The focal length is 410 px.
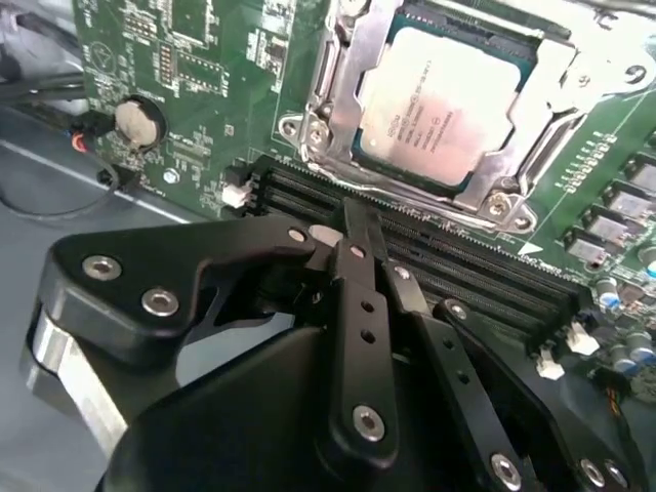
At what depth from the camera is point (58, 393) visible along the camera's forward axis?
0.075 metres

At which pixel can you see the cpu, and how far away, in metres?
[441,103], 0.127 metres

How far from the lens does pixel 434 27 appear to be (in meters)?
0.117

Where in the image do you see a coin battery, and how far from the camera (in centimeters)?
[139,121], 17.2 centimeters

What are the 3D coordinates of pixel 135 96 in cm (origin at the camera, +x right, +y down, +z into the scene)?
(-8.1, -6.2, 17.0)

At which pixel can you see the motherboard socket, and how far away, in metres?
(319, 123), 0.148 metres

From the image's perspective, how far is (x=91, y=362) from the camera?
6.5 cm

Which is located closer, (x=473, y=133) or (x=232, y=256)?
(x=232, y=256)

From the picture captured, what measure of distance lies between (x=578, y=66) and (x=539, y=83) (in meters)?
0.010

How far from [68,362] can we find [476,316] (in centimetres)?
10.3

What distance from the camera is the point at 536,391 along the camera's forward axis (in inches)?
3.74

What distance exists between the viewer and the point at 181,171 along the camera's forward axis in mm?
191

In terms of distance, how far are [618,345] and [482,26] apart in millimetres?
143

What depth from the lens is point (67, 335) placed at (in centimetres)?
6.8

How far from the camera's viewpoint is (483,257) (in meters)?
0.163

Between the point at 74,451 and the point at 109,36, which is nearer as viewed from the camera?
the point at 74,451

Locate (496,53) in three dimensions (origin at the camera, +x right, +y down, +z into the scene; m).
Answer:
(0.049, -0.054, 0.115)

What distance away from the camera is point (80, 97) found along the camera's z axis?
7.72 inches

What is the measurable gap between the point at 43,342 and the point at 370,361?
59 mm

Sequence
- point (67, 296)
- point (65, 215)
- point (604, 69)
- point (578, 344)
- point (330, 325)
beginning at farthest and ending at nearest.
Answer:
point (65, 215) → point (578, 344) → point (604, 69) → point (330, 325) → point (67, 296)
